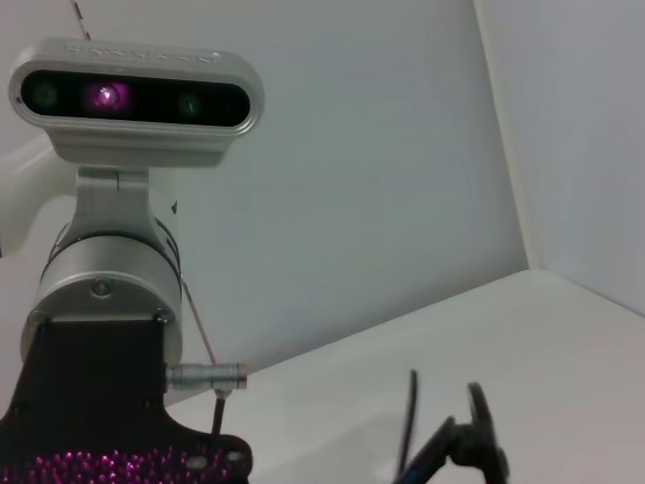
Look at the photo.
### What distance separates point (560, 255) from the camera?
74.0 centimetres

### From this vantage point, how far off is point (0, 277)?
67.3 centimetres

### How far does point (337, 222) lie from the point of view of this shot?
73.1 centimetres

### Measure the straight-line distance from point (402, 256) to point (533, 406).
23.5 centimetres

